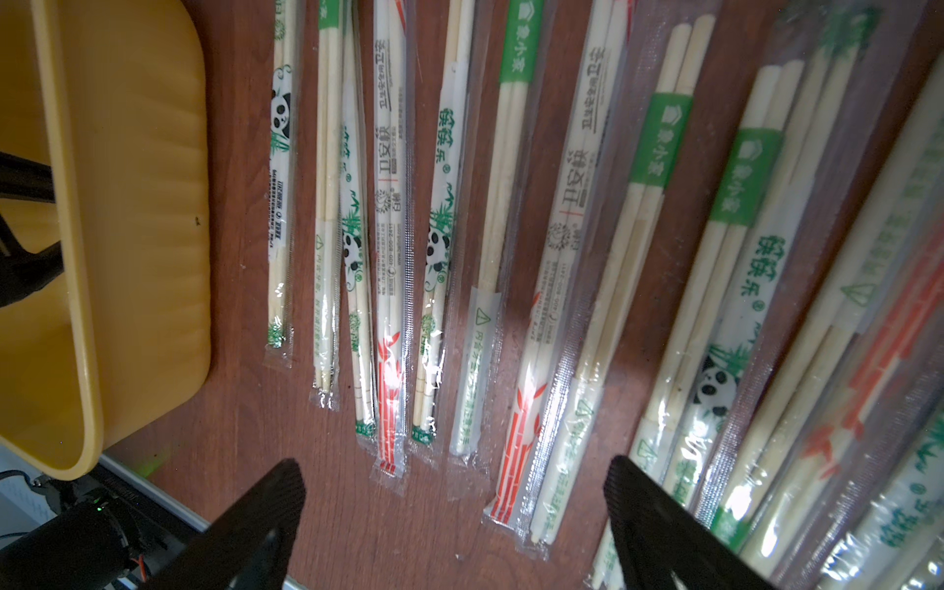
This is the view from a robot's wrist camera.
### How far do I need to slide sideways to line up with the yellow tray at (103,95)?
14.1 centimeters left

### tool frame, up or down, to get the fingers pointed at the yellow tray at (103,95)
up

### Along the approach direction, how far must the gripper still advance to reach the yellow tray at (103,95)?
8.4 centimeters

